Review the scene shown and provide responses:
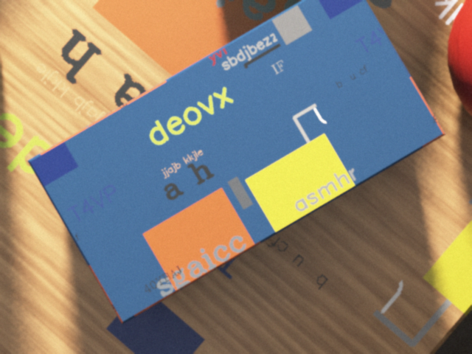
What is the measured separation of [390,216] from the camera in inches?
17.84

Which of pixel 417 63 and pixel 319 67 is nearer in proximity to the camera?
pixel 319 67

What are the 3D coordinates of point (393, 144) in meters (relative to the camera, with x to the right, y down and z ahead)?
(0.056, -0.011, 0.379)

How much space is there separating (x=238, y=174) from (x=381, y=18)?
0.391 ft

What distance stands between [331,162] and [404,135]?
0.028 m

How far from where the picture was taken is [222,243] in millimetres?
378

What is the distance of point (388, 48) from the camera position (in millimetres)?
380

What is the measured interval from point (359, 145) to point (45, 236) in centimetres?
14.9

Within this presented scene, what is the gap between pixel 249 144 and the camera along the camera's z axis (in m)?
0.379

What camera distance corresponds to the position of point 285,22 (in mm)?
381

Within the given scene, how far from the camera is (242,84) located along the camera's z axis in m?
0.380

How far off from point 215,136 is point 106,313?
11.3cm

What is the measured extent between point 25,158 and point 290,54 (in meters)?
0.137

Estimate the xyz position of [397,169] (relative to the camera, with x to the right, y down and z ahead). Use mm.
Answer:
(69, -3, 454)

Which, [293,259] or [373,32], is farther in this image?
[293,259]

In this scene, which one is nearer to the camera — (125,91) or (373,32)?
(373,32)

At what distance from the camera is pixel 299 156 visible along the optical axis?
37.9 cm

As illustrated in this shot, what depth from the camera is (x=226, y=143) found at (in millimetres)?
379

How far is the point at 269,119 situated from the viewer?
14.94 inches

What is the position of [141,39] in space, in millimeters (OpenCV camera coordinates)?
(-40, -59, 456)

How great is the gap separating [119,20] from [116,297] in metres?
0.135
